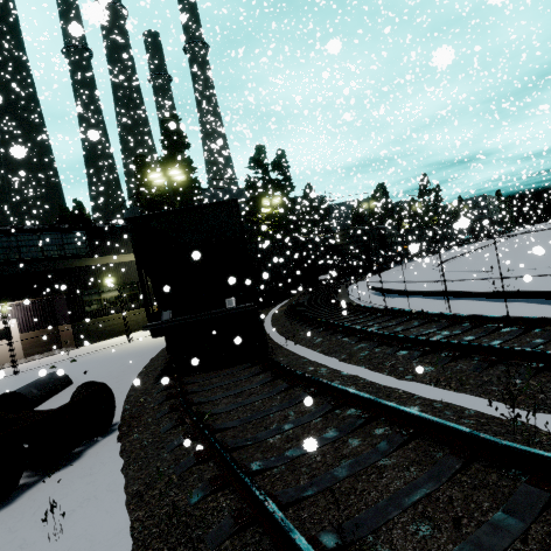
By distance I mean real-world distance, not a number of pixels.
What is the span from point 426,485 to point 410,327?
23.1 feet

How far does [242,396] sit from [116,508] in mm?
3097

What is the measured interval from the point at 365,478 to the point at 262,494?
110 centimetres

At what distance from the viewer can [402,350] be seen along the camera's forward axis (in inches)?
315

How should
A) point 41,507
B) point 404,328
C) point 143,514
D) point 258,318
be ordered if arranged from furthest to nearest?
1. point 258,318
2. point 404,328
3. point 41,507
4. point 143,514

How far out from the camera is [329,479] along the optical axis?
3812 millimetres

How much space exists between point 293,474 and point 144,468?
2252 mm

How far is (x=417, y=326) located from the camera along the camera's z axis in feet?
33.1

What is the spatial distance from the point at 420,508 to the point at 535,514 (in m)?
0.83

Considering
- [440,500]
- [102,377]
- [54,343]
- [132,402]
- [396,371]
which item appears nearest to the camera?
[440,500]

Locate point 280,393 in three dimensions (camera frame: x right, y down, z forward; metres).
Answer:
(0.11, 2.17, 6.80)

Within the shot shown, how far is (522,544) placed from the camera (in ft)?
8.48

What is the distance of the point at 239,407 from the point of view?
651cm

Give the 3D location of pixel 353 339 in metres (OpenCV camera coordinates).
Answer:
(2.07, 1.69, 9.84)

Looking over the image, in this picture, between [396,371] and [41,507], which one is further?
[396,371]

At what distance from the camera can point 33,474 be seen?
18.8 ft

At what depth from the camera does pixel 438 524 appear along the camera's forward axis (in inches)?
115

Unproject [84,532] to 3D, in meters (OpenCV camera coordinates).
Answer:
(-2.00, 2.71, 3.94)

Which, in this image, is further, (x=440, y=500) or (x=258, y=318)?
(x=258, y=318)

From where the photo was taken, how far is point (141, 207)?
41784mm

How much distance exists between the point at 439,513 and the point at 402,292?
16675 millimetres

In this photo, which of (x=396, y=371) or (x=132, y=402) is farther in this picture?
(x=132, y=402)

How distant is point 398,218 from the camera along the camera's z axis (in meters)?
76.8
